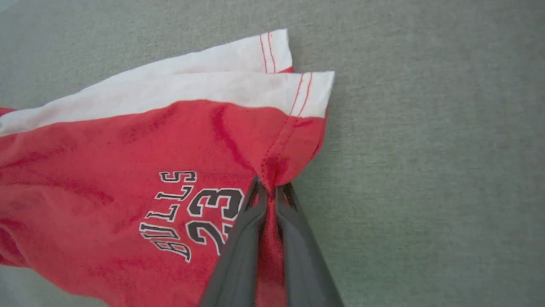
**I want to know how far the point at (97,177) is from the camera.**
approx. 0.175 m

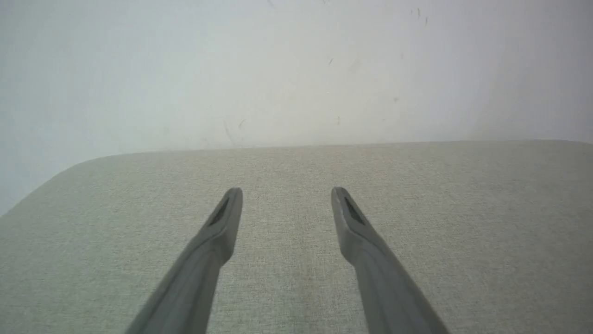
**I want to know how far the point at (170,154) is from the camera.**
approx. 0.400 m

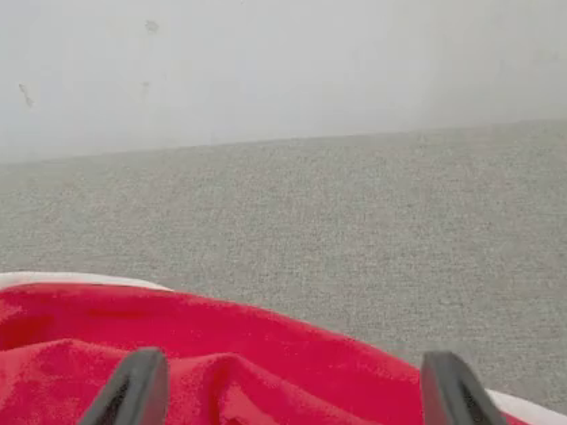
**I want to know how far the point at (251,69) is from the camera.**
approx. 0.565 m

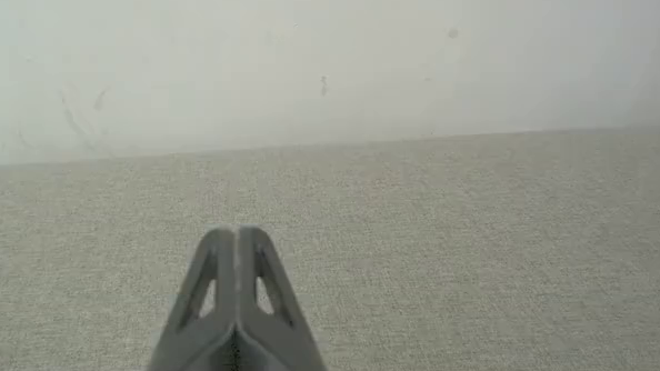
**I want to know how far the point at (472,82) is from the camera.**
approx. 0.588 m

